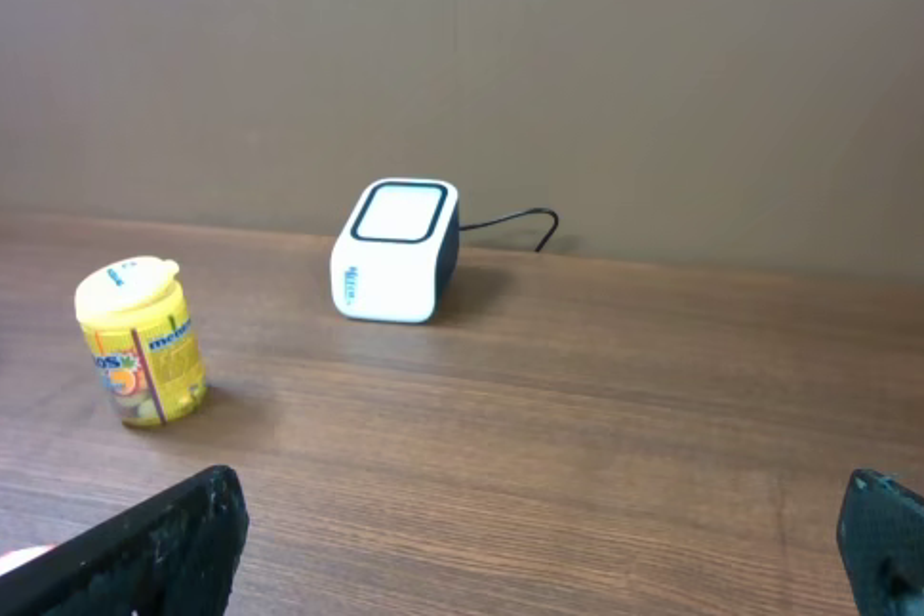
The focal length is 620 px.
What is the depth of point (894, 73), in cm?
53.3
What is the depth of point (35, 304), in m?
0.547
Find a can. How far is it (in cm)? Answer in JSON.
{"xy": [132, 309], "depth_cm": 36.2}
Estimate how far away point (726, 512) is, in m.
0.337
